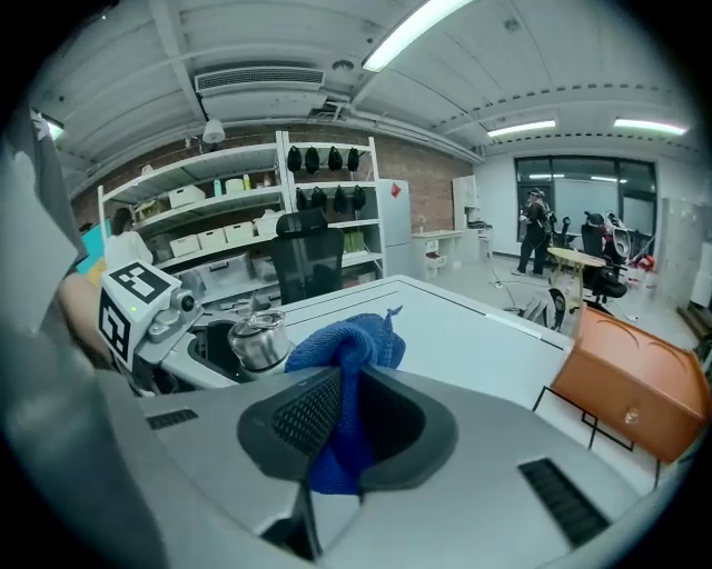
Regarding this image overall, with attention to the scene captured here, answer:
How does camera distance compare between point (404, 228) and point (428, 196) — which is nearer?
point (404, 228)

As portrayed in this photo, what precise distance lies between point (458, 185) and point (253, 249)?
421.4 centimetres

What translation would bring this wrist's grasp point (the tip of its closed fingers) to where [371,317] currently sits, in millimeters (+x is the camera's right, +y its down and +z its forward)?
(20, -26, 22)

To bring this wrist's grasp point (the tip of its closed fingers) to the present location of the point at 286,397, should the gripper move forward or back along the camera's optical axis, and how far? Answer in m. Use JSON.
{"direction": "back", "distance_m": 0.039}

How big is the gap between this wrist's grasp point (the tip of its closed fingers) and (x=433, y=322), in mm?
281

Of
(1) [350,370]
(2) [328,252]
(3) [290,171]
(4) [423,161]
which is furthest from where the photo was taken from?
(4) [423,161]

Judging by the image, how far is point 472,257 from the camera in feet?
10.486

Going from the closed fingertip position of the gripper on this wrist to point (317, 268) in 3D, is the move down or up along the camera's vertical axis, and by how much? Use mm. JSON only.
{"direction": "up", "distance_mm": 150}

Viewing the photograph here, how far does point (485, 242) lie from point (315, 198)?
3.824m

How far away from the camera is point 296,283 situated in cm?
111.6

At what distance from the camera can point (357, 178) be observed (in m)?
2.270

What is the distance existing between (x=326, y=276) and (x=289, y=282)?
256mm

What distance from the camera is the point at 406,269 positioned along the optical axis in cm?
243.1

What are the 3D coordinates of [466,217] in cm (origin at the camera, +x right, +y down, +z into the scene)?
(264.7, -154.2, 338.4)

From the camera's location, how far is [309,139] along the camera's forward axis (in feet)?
6.263

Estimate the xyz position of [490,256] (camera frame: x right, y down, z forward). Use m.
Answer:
(3.280, -0.641, 3.394)

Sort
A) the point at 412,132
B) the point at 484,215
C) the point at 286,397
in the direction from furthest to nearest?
the point at 484,215
the point at 412,132
the point at 286,397

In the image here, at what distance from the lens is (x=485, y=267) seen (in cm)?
295.1

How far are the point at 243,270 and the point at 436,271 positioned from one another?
2856 mm

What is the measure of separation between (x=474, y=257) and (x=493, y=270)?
55.7 centimetres

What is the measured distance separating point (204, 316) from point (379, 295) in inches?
16.57

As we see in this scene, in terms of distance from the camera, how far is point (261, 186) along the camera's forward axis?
4.849 ft

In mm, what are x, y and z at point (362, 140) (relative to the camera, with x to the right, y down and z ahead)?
(128, -2281, 2223)

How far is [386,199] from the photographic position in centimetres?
194.9

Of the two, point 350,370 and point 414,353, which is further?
point 414,353

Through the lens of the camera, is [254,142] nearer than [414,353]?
No

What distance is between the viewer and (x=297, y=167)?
1.361m
